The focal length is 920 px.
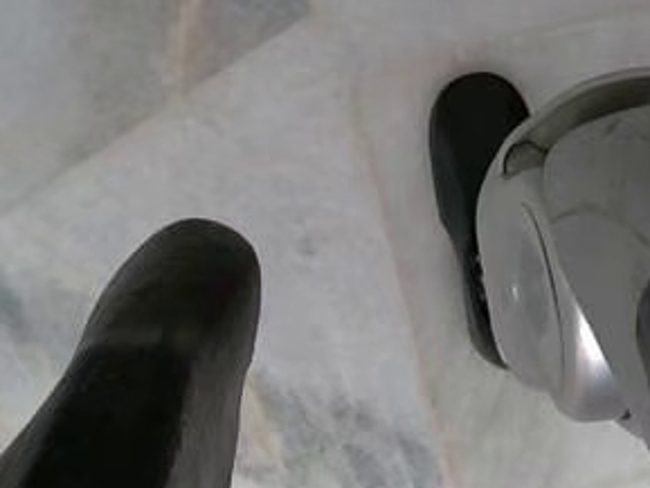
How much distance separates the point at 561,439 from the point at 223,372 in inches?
23.07

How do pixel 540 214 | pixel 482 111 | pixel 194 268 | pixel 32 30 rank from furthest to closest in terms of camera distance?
pixel 32 30 > pixel 482 111 > pixel 540 214 > pixel 194 268

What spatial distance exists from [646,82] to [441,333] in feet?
1.192

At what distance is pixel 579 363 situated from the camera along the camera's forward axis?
0.239 m

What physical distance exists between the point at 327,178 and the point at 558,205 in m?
0.426

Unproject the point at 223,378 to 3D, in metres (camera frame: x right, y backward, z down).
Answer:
(-0.009, -0.086, 0.013)

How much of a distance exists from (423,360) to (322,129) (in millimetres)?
174

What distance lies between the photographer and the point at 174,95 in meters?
0.631

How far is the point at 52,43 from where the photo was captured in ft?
2.088

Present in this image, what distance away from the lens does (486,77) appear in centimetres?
59.8

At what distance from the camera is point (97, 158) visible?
642 mm

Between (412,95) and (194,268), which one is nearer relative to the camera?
(194,268)

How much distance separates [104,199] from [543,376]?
1.416 feet

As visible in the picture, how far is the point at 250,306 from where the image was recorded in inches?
4.07

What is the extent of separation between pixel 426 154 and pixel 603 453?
244mm

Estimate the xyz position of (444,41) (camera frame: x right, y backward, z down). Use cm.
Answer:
(7.9, -60.7, -13.5)

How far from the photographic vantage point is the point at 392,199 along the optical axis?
62.2 centimetres

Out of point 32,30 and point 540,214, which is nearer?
point 540,214

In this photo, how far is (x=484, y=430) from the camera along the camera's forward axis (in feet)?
2.084

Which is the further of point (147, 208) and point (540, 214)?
point (147, 208)

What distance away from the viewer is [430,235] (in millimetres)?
623

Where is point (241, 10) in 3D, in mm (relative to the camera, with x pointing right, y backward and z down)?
(-56, -619, -157)

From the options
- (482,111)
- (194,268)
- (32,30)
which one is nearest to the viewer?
(194,268)
